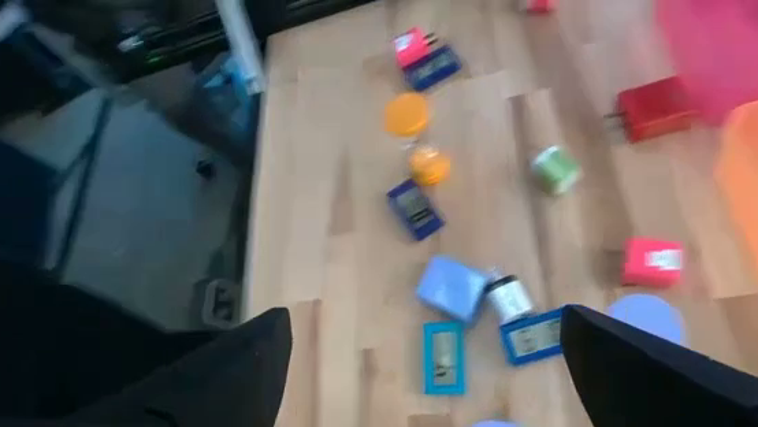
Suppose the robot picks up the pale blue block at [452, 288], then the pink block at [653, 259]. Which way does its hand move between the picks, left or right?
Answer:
right
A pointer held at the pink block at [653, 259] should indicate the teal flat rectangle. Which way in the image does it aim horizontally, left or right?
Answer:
left
